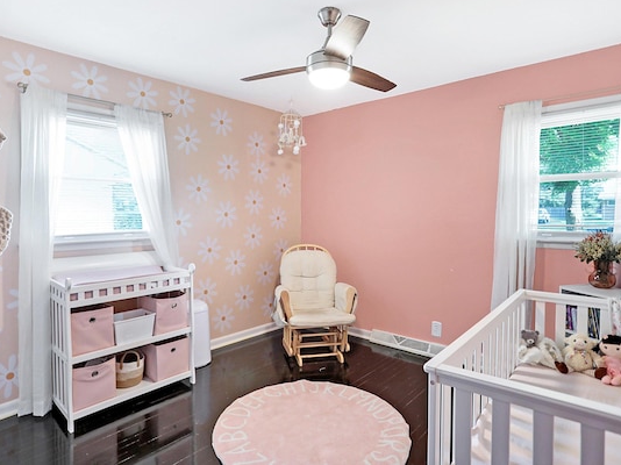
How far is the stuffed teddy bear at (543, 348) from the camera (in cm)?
209.8
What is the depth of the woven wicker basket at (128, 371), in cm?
260.4
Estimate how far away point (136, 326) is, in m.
2.581
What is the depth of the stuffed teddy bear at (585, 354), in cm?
202.0
